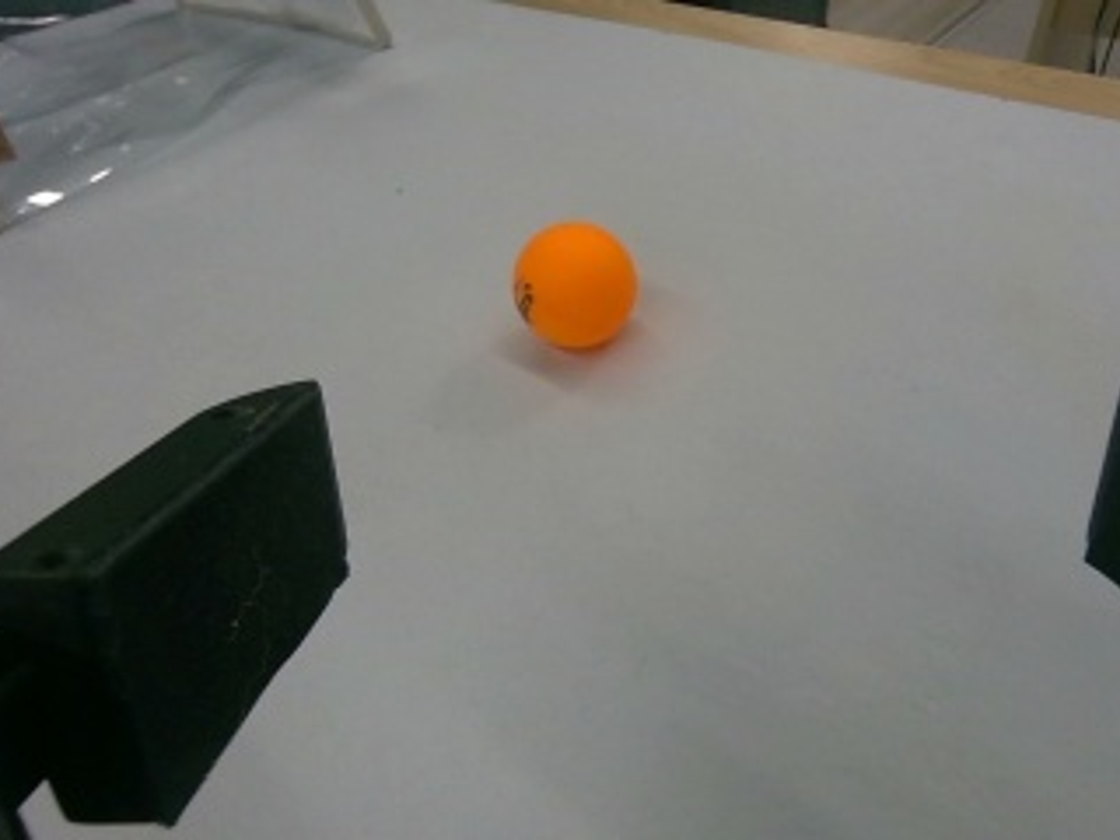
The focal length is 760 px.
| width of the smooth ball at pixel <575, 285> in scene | 4cm |
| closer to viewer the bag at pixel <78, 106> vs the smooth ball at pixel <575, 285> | the smooth ball |
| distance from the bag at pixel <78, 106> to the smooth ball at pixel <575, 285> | 38cm |
